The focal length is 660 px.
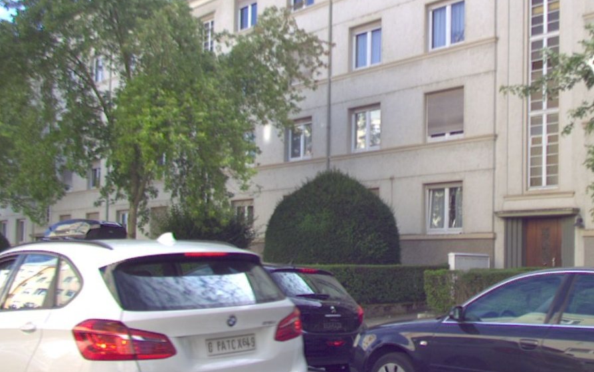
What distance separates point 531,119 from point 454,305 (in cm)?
1606

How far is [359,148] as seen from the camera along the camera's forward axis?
24820 mm

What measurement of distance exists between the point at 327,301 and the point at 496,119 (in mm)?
17564

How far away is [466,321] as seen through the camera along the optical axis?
541cm

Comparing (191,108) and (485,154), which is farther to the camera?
(485,154)

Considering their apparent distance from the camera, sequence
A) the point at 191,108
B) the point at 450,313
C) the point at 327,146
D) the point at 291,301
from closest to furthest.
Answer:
the point at 291,301
the point at 450,313
the point at 191,108
the point at 327,146

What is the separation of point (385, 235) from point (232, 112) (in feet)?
16.8

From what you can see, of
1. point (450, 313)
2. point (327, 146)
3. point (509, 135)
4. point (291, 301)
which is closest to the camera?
point (291, 301)

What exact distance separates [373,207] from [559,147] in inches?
233

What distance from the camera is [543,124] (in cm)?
1957

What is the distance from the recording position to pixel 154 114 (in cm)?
1651

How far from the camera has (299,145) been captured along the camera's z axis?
2769cm

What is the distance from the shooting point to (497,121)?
2036 cm

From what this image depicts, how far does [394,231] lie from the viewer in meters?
18.4

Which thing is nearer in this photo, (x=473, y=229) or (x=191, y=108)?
(x=191, y=108)

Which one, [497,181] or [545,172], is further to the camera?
[545,172]

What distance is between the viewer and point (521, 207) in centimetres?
1944

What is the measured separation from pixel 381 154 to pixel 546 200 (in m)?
6.61

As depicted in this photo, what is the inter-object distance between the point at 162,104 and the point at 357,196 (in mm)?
5483

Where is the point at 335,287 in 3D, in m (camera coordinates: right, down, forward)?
(0.24, 0.62, 4.12)

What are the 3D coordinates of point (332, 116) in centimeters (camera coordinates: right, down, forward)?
(140, -256, 2570)

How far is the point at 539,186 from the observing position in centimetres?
1951

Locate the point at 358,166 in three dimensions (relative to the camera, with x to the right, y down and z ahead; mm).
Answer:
(2307, -692, 24421)
